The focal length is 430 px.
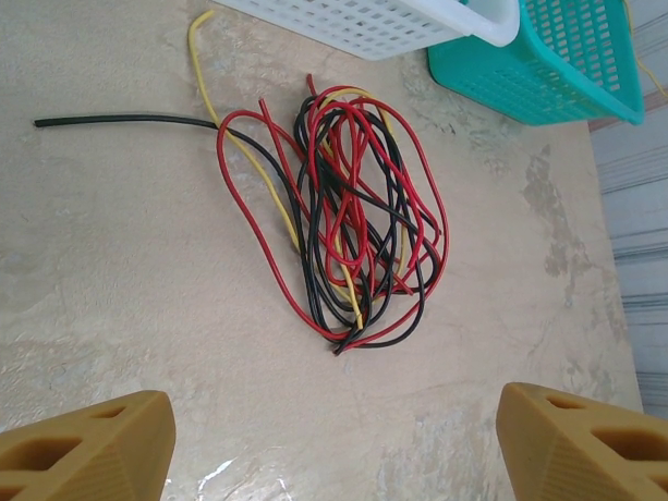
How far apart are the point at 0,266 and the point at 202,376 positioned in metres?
0.10

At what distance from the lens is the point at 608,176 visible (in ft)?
2.25

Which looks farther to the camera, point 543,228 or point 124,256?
point 543,228

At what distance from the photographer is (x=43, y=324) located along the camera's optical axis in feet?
0.58

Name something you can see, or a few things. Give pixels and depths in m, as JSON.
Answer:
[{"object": "beige table", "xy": [104, 307], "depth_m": 0.194}]

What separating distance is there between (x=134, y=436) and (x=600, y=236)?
0.67 m

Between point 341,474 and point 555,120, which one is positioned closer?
point 341,474

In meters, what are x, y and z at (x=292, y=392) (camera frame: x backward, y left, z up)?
(-0.249, 0.024, -0.083)

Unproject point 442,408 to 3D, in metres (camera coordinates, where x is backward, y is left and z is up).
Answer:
(-0.329, -0.084, -0.123)

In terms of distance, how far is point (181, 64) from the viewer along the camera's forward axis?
0.24m

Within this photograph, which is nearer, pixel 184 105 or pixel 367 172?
pixel 184 105

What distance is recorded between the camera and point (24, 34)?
19.2 cm

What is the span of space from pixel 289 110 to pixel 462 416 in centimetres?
27.1

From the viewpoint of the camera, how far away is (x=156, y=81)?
228mm

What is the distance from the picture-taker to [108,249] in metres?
0.20

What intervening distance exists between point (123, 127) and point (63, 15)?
0.194 feet

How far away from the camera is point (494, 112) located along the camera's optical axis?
463 mm

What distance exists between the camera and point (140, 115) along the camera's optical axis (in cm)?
21.6
